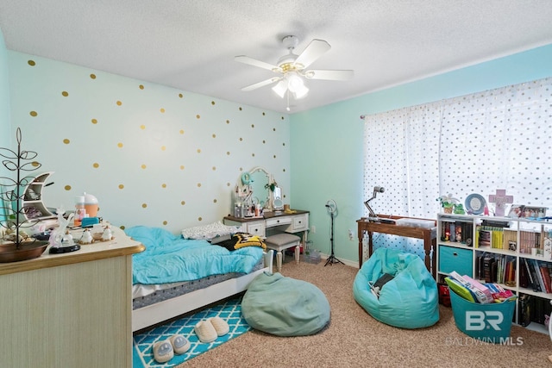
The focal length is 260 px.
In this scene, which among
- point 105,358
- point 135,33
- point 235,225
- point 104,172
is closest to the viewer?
point 105,358

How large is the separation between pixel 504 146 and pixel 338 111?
6.57 feet

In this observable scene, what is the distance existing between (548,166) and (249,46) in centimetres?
281

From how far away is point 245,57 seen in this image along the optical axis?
189 centimetres

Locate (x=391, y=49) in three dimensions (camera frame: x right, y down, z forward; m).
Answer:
(1.03, -1.21, 2.31)

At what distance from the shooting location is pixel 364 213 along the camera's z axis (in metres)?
3.58

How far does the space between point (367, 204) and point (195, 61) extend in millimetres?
2632

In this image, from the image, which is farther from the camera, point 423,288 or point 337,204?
point 337,204

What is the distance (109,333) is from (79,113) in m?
2.38

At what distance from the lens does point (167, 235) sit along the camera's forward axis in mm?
2955

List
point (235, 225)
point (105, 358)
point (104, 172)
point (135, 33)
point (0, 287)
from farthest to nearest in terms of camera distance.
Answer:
point (235, 225), point (104, 172), point (135, 33), point (105, 358), point (0, 287)

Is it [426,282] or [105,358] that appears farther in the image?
[426,282]

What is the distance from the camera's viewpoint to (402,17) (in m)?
1.84

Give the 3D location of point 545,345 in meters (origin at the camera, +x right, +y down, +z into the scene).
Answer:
(2.00, 1.20, 1.91)

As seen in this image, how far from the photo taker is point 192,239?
9.90ft

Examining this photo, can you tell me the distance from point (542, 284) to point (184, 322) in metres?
3.01

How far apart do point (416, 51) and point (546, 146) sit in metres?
1.41

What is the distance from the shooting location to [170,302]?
2.10 meters

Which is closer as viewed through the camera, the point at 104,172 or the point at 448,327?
the point at 448,327

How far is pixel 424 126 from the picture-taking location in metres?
2.97

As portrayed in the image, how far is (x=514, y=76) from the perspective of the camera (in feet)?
7.96

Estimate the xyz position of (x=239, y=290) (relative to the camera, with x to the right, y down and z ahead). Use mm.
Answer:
(-362, 1057, 2541)

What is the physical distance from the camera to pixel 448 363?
5.71 ft
